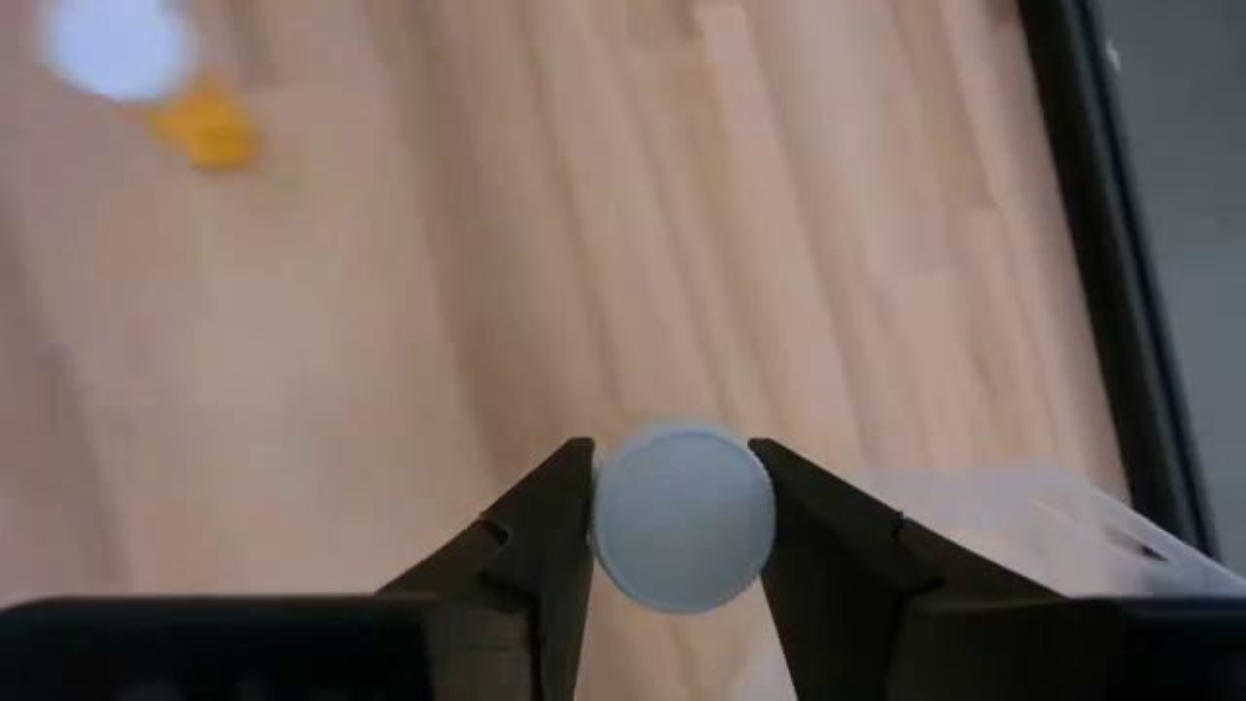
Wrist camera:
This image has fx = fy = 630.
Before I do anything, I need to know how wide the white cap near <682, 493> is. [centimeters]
2.5
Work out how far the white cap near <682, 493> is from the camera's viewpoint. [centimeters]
8.4
